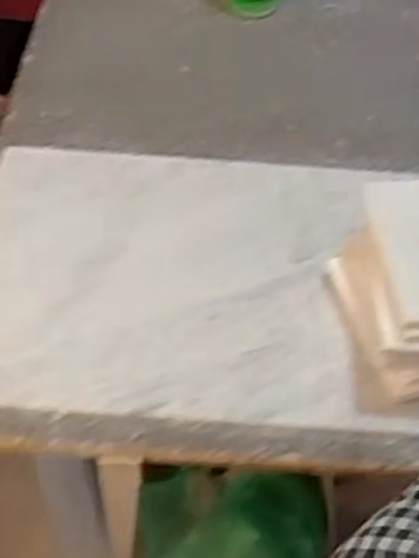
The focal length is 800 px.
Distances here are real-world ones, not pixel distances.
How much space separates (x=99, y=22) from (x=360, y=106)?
350 mm

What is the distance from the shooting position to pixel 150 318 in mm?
695

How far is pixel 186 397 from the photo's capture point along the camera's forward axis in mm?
649

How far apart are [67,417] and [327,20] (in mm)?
651

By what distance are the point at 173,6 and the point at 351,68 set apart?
24.9 cm

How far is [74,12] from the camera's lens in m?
1.027

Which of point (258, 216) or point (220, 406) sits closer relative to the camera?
point (220, 406)

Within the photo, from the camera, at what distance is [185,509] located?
109.4 cm

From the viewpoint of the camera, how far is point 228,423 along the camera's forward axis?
2.094 feet

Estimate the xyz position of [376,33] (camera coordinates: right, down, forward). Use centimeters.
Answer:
(21.5, -31.6, 102.0)

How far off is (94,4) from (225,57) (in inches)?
8.18

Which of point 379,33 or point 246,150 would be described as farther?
point 379,33

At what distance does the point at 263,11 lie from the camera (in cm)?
101.8

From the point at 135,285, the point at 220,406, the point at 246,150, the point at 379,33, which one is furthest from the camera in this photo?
the point at 379,33

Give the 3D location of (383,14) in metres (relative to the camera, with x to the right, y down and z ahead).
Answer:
(0.230, -0.350, 1.050)

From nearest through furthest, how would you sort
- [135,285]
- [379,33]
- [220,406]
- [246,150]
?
[220,406] → [135,285] → [246,150] → [379,33]

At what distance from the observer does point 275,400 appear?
2.122 feet

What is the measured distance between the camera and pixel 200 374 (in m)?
0.663

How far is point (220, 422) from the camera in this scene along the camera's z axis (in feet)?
2.094

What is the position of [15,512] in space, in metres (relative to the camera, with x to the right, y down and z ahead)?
(-0.344, 0.415, 1.432)

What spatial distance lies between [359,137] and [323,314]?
0.277 meters

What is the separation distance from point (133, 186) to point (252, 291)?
0.176m
